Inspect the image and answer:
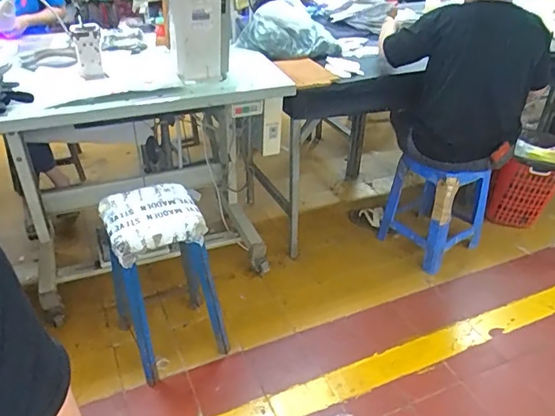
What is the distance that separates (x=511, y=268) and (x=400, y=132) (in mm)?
741

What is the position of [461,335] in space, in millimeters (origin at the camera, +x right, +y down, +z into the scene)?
(637, 441, 1736)

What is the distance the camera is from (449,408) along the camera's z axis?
1.52m

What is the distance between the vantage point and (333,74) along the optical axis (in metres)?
1.77

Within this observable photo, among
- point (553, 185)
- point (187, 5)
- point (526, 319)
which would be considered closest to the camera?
point (187, 5)

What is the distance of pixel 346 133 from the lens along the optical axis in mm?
2597

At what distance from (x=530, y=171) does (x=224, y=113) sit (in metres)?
1.25

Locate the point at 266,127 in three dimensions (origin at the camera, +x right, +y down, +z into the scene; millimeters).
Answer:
(-40, -282, 1750)

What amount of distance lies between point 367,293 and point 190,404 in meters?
0.77

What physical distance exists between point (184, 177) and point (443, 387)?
1285 mm

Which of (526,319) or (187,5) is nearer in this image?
(187,5)

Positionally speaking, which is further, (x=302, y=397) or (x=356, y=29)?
(x=356, y=29)

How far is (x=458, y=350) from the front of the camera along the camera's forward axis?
1.70 metres

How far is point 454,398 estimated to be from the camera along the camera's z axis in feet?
5.10

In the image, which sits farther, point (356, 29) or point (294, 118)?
point (356, 29)

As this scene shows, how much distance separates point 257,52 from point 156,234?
807mm

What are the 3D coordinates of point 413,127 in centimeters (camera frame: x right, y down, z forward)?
(50.0, -29.4, 184.2)

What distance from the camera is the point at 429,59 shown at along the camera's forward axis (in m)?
1.73

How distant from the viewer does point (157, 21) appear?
1926 millimetres

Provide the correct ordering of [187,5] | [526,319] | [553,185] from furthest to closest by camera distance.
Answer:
[553,185]
[526,319]
[187,5]

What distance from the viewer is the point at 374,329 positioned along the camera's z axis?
1779 millimetres

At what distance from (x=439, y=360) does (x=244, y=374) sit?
2.099ft

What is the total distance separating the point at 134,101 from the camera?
149.8cm
